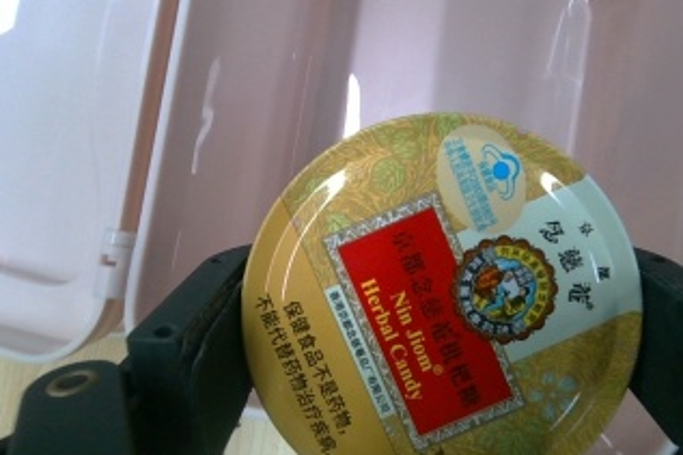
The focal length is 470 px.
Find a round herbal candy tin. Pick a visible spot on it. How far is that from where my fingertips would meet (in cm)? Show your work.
Where the fingertips would meet: at (423, 277), depth ≈ 11.4 cm
Round herbal candy tin: at (442, 281), depth ≈ 7.1 cm
Ahead = object depth − fingertip depth = 7.1 − 11.4 = -4.3 cm
Right of the fingertips ≈ -0.1 cm
Down from the fingertips ≈ -0.2 cm
Straight-line distance = √(ahead² + right² + down²) = √((-4.3)² + (-0.1)² + (-0.2)²) = 4.3 cm
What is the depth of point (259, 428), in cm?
25.8
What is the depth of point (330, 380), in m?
0.072
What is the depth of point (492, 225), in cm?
7.1
